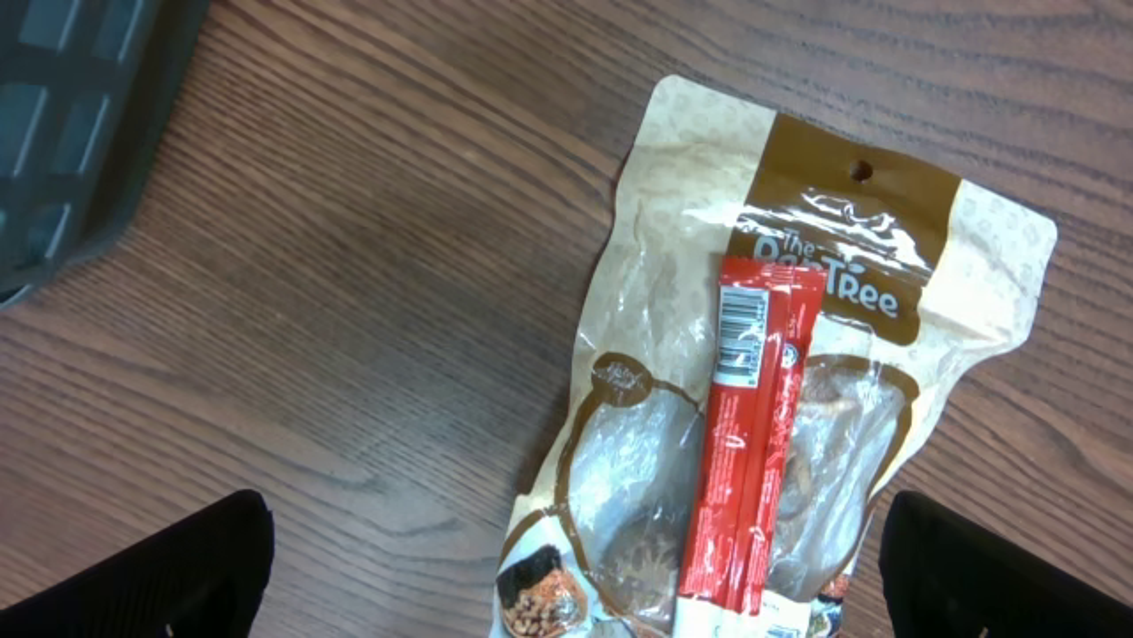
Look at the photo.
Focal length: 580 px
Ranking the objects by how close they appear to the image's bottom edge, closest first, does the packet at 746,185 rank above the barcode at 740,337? No
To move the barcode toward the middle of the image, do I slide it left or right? Left
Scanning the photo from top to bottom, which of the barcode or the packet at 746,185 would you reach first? The packet
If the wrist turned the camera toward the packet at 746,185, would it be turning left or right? Right
